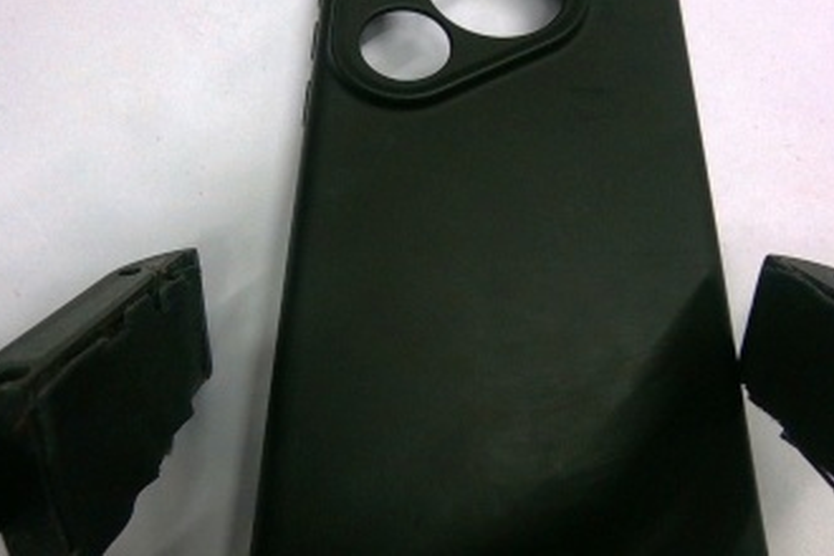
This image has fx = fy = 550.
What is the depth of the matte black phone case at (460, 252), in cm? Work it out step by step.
Actual size ≈ 6.9 cm
Edge pixels: (291, 252), (719, 252)
Size in the image = 719 - 291 = 428 px
Depth = focal length * actual size / size in the image = 550 * 6.9 / 428 = 8.9 cm
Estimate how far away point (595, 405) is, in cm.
8.1
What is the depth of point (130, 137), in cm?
10.8
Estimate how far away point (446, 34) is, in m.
0.108
